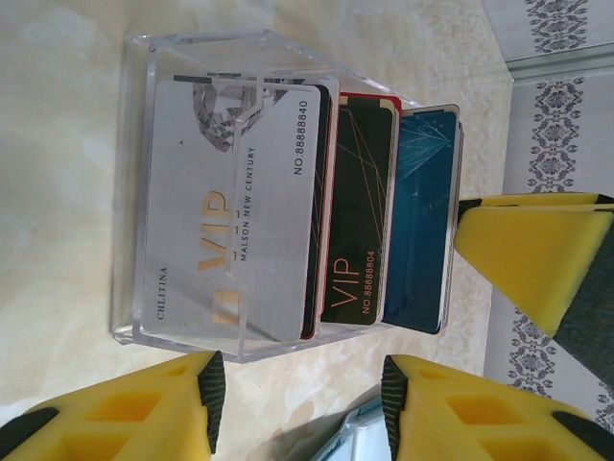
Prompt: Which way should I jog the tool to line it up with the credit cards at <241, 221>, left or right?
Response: Left

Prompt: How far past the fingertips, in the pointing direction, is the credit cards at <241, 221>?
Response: ~4.9 centimetres

